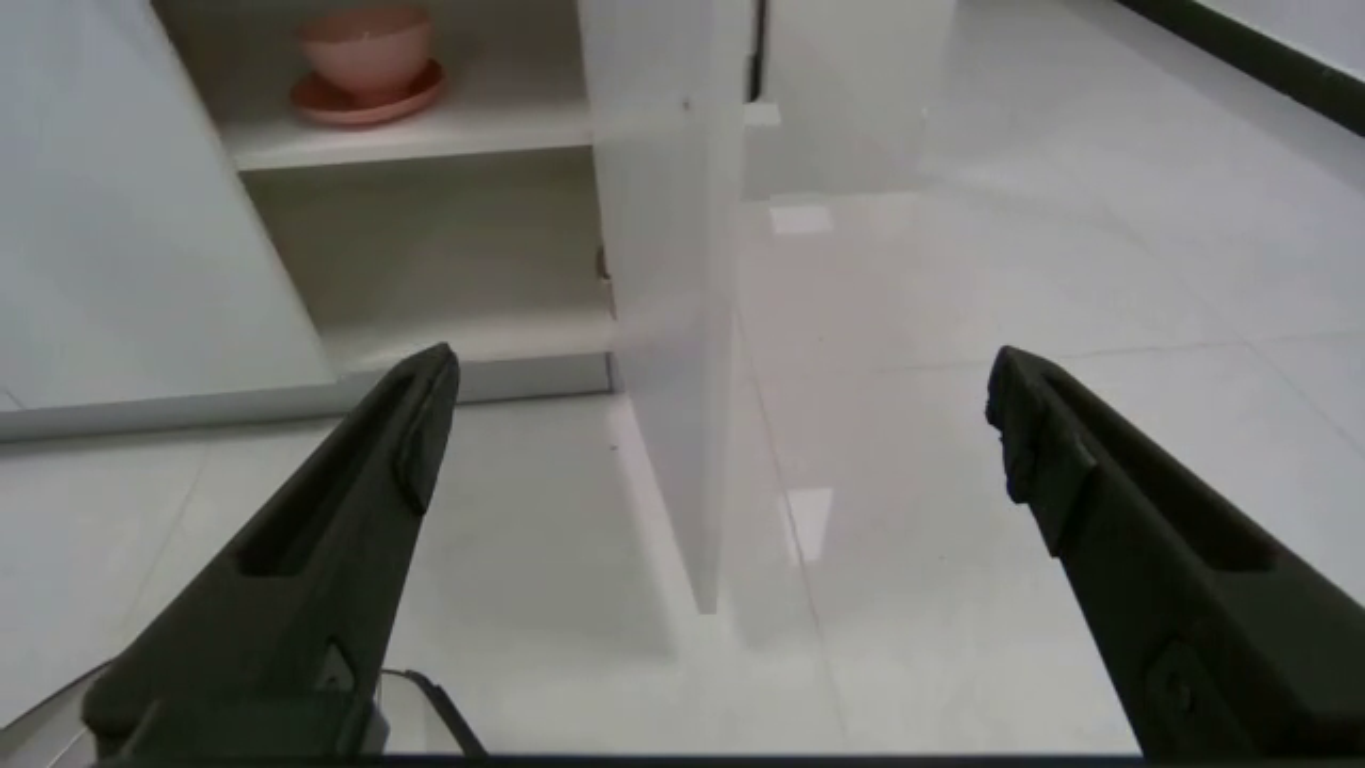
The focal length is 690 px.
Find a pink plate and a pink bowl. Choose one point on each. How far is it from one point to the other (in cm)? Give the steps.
Pink plate: at (325, 103), depth ≈ 73.1 cm
Pink bowl: at (367, 43), depth ≈ 69.0 cm
Difference in the image plane ≈ 7.7 cm
Depth difference = 73.1 - 69.0 = 4.1 cm
Total distance = sqrt(difference in the image plane^2 + depth difference^2) = sqrt(7.7^2 + 4.1^2) = 8.7 cm
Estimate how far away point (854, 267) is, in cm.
114.3
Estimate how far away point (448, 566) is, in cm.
79.8
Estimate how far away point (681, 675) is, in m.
0.706
